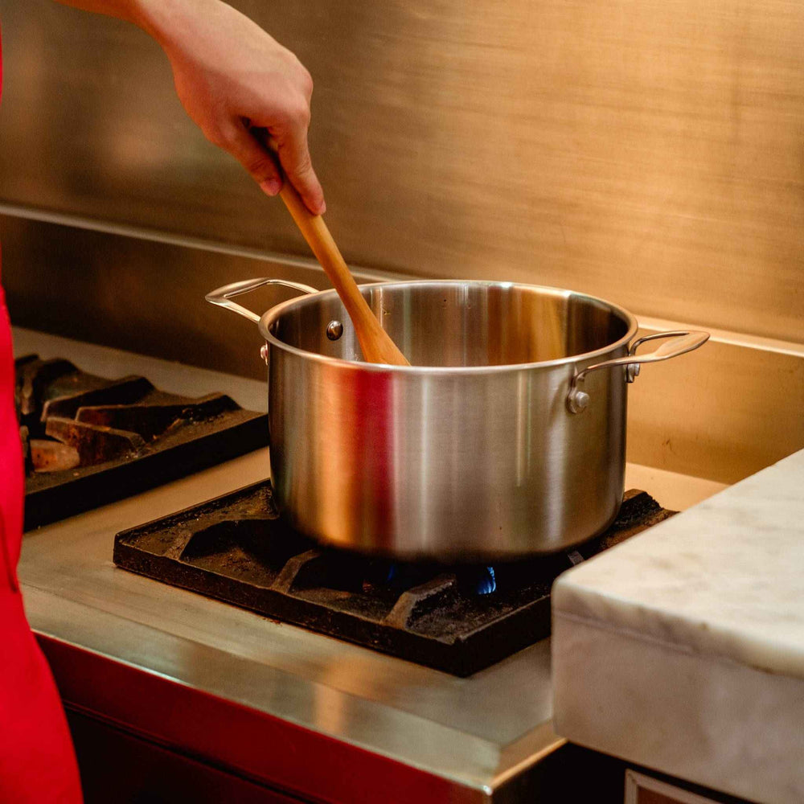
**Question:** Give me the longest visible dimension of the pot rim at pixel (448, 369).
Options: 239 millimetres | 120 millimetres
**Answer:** 239 millimetres

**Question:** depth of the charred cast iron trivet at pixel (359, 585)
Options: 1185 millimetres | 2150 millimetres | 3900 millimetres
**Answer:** 1185 millimetres

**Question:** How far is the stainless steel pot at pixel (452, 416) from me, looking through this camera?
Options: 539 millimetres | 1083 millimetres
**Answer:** 1083 millimetres

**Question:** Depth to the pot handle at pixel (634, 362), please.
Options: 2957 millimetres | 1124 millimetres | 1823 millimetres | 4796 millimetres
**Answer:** 1124 millimetres

